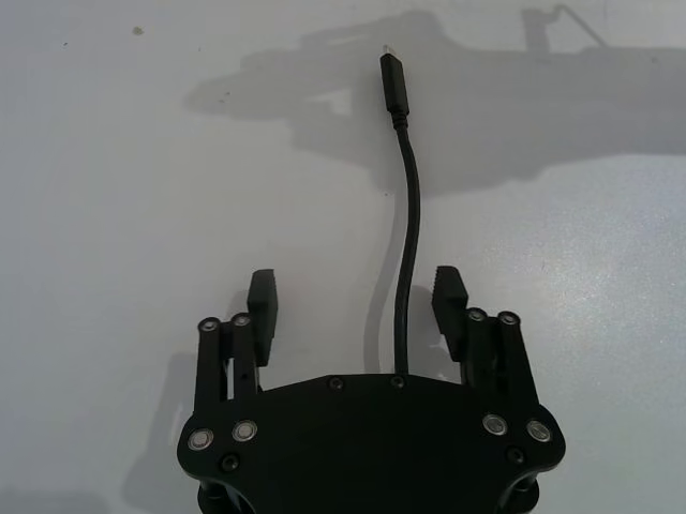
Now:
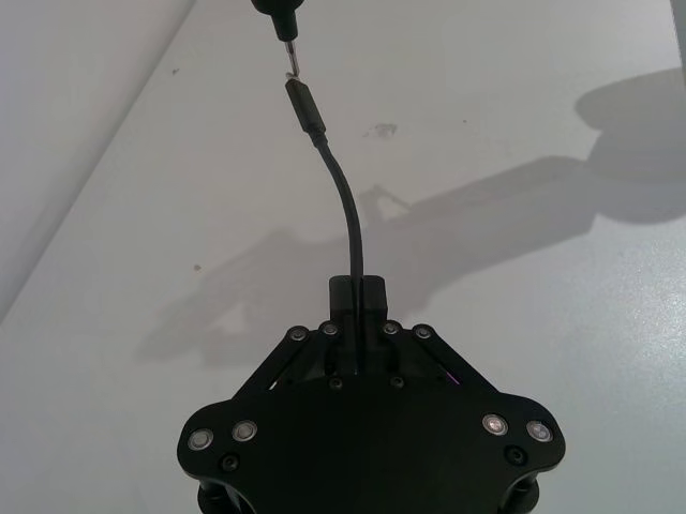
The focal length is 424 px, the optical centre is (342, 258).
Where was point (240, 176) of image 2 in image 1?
out of view
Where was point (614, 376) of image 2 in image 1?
[668, 312]
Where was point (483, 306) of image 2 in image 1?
[536, 193]
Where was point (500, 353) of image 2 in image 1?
[542, 252]
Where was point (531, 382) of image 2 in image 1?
[571, 294]
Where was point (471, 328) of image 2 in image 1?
[515, 213]
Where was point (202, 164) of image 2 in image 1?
out of view
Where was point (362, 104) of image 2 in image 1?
out of view
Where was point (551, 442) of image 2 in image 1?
on the gripper
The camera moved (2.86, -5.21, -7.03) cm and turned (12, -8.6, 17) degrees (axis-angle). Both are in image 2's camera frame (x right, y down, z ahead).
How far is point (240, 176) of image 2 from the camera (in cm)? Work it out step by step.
In image 1: out of view, so can't triangulate
Estimated depth ~ 38.5 cm
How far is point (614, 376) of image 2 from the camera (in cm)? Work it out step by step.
In image 1: (668, 312)
Lens distortion: small
Without the rotation = (668, 312) rotated by (-12, 8.6, -17) degrees = (810, 291)
Parallax in x = 810 - 614 = 196 px
Pixels from centre = 810 - 342 = 468 px
Depth = (focal length * move right - pixels from centre * move ahead) / parallax = (424 * 2.86 - 468 * (-7.03)) / 196 = (1212.64 - (-3290.04)) / 196 = 4502.68 / 196 = 23.0 cm
